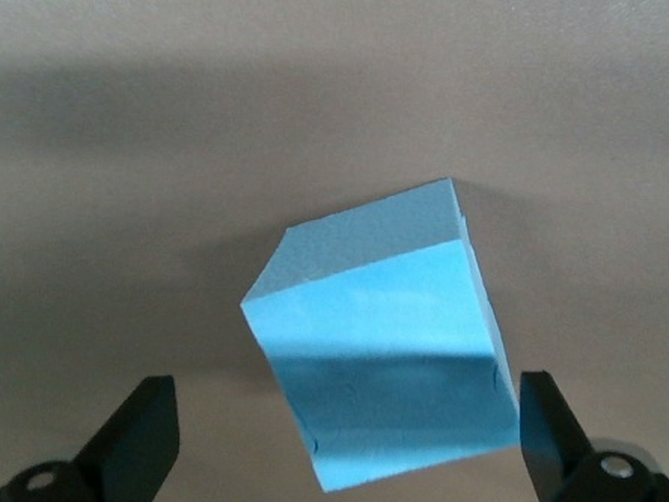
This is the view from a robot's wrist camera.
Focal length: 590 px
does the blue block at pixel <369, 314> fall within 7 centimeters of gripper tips yes
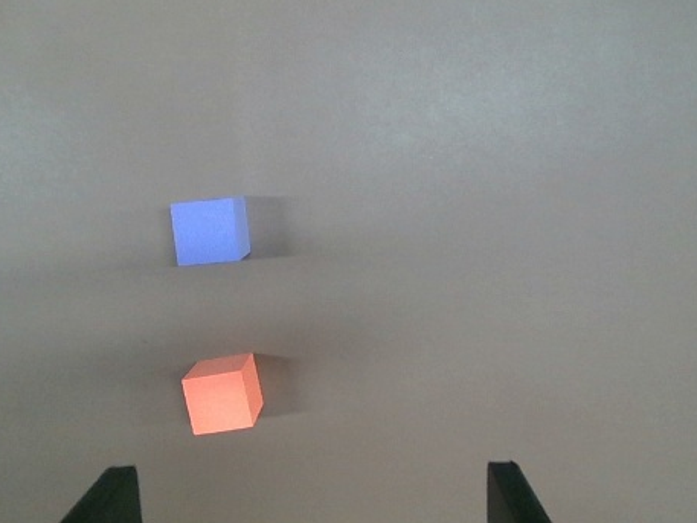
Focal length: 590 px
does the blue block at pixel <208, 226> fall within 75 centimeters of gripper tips yes
